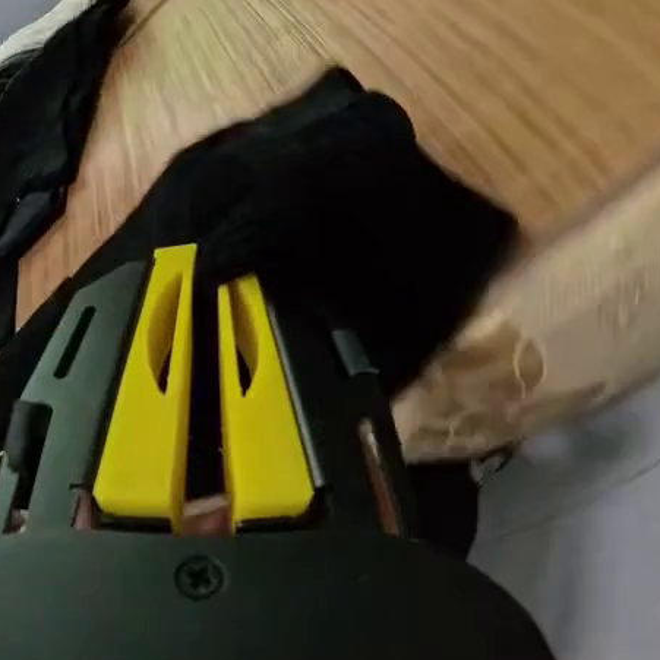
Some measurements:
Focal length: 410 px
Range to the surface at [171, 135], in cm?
55.4

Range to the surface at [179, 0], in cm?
62.2

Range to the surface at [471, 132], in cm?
33.9

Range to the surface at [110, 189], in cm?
61.4

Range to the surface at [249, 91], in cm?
48.5

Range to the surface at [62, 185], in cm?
68.6

